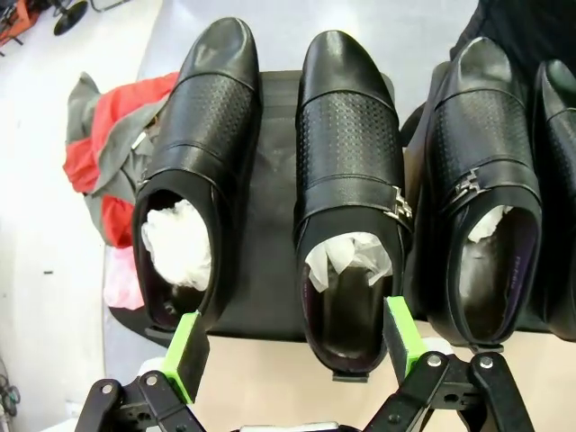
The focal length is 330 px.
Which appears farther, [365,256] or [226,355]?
[226,355]

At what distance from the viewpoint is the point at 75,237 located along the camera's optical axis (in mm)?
1446

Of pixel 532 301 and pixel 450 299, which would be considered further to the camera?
pixel 532 301

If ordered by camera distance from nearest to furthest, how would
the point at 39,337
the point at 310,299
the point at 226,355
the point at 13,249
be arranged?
the point at 310,299 < the point at 226,355 < the point at 39,337 < the point at 13,249

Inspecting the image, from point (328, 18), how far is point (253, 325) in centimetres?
156.2

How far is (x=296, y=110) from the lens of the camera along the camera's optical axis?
26.5 centimetres

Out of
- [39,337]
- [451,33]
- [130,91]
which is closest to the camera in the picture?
[130,91]

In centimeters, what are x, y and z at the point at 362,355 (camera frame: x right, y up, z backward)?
(4.7, -8.8, -19.8)

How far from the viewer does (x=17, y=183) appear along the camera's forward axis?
1584 mm

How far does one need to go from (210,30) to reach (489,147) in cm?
25.4

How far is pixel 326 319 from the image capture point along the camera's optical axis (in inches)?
7.95

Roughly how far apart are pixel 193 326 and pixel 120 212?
26.21 inches

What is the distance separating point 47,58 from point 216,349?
8.626 ft

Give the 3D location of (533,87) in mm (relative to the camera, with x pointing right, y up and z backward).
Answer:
(244, 135, -243)

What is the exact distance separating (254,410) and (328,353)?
0.710ft

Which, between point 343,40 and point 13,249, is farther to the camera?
point 13,249

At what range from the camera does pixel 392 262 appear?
19.2cm

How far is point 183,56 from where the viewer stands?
1.499 m

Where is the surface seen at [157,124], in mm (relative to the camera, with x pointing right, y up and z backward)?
(-217, 160, -491)

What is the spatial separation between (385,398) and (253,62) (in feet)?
1.242

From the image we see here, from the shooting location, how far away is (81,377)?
132.0 cm

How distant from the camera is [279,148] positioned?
288mm

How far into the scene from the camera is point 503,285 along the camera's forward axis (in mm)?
221
